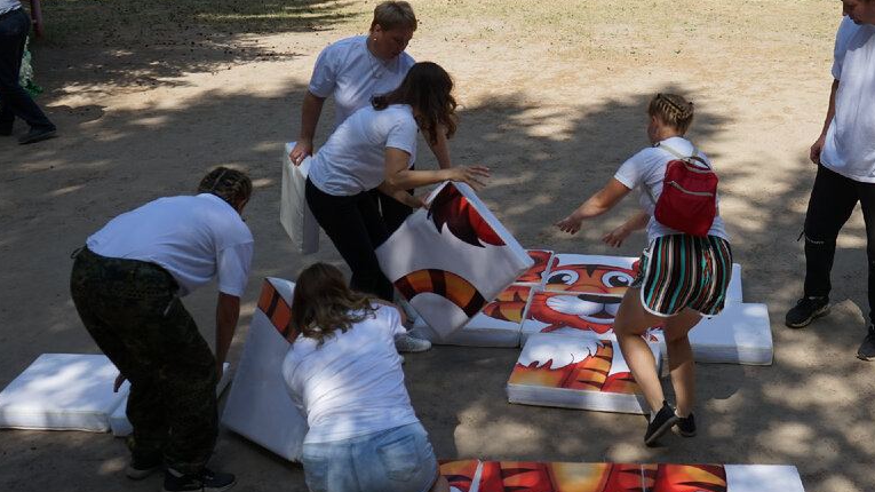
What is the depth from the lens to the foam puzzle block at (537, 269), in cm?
652.1
